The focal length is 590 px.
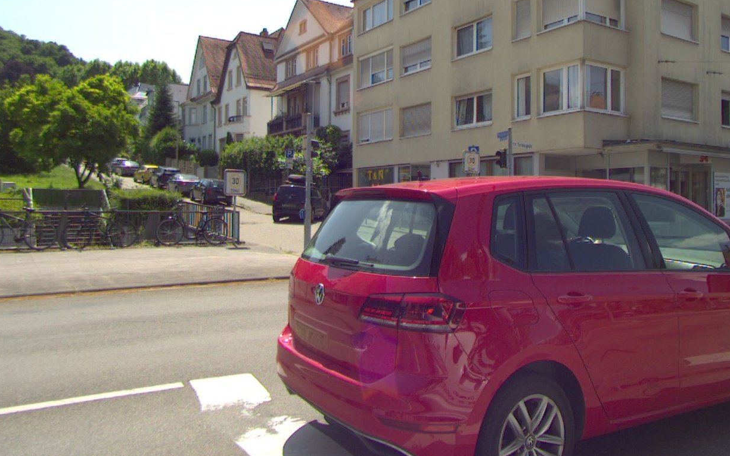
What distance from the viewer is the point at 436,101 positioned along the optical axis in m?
26.3

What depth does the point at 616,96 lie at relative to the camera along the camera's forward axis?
21064 millimetres

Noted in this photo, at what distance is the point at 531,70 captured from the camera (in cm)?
2148

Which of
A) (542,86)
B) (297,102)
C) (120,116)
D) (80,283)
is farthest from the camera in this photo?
(297,102)

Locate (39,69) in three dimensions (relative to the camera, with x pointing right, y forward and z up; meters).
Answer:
(-17.45, 31.12, 8.15)

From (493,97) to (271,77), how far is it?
3502 cm

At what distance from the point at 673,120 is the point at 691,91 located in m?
2.00

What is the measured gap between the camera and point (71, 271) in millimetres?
9911

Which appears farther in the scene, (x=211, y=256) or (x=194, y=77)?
(x=194, y=77)

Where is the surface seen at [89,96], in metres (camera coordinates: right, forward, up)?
(-14.33, 30.24, 6.61)

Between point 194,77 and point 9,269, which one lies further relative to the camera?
point 194,77

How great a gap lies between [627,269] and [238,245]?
41.9 ft

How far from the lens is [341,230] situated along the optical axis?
2577 mm

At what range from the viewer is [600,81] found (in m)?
22.0

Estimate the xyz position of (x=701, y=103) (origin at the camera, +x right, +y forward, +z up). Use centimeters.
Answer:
(1318, 2266, 468)

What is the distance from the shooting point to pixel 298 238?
12.4 ft

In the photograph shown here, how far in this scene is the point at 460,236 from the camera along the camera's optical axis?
9.65 ft

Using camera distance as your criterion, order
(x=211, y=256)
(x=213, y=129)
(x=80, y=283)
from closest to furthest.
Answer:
(x=80, y=283) < (x=211, y=256) < (x=213, y=129)

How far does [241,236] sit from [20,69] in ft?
112

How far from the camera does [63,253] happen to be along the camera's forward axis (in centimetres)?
1241

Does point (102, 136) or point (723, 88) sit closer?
point (723, 88)

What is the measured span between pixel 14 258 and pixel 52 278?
10.6 ft

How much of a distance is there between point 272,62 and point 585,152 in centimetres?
3974
